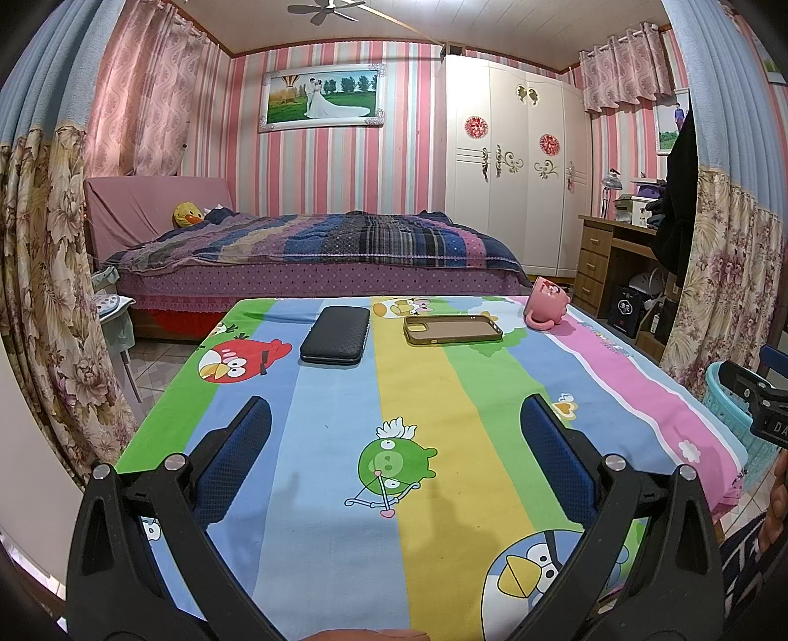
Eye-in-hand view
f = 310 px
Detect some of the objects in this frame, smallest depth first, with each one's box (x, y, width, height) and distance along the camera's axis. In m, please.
- black leather case: [300, 306, 70, 59], 0.419 m
- brown phone case: [403, 315, 100, 31], 0.471 m
- pink mug: [524, 277, 46, 54], 0.487 m
- plaid blanket: [107, 209, 420, 75], 1.258 m
- wooden desk: [573, 216, 83, 103], 1.758 m
- yellow plush toy: [173, 202, 31, 25], 1.875 m
- white wardrobe: [435, 56, 156, 221], 2.309 m
- framed wedding photo: [259, 64, 127, 69], 2.566 m

